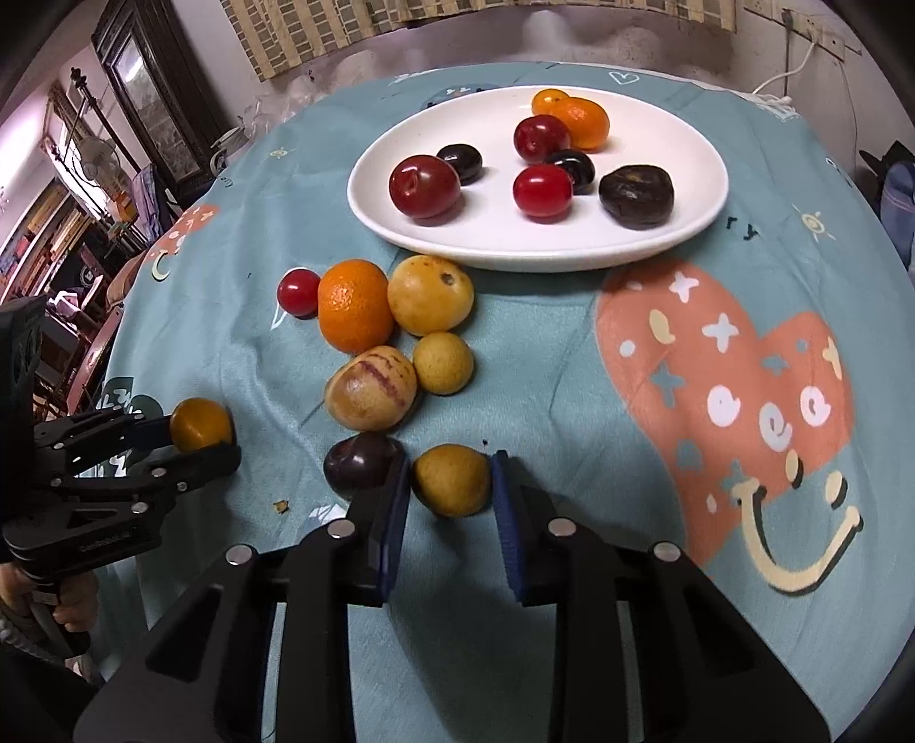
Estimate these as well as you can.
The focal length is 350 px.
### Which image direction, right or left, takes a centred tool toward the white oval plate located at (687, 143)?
right

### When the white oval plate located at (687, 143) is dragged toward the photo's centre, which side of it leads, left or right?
left

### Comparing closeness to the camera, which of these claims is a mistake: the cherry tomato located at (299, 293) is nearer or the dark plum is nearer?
the cherry tomato is nearer

